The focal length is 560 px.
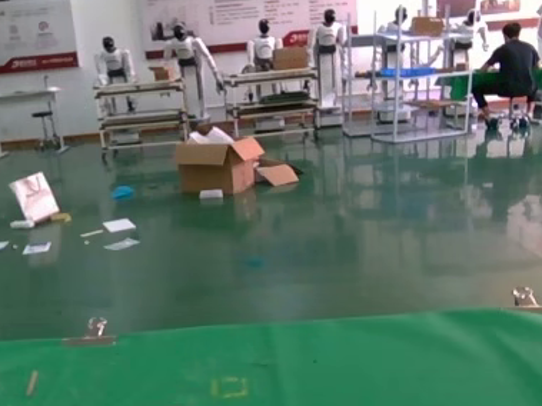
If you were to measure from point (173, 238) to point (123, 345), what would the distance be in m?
3.028

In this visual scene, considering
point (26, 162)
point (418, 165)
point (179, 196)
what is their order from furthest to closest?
point (26, 162) → point (418, 165) → point (179, 196)

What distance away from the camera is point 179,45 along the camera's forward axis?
680.2 centimetres

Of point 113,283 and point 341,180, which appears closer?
point 113,283

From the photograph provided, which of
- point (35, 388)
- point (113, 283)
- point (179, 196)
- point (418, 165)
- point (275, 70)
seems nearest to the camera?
point (35, 388)

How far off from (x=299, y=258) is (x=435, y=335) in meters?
2.618

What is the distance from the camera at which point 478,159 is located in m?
5.628

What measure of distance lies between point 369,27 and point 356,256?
4.565 metres

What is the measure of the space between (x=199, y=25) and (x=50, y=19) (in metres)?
1.757

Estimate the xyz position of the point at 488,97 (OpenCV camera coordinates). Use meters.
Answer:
(2.384, -1.153, 6.441)

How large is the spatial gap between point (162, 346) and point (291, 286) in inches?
88.91

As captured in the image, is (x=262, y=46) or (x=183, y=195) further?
(x=262, y=46)

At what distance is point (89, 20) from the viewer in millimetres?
6579

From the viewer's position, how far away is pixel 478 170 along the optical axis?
5.195 metres

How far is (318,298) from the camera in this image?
280.4cm

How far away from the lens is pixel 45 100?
6734mm

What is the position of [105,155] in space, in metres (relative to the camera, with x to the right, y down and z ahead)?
(-1.969, -0.566, 6.544)

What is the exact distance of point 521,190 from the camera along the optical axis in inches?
177.41

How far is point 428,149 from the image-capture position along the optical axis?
244.53 inches

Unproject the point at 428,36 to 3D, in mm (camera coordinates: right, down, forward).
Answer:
(1642, -1748, 6128)

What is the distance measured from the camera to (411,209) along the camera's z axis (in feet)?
13.631

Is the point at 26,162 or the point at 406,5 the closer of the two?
the point at 26,162

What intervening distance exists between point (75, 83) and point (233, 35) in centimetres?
204.2
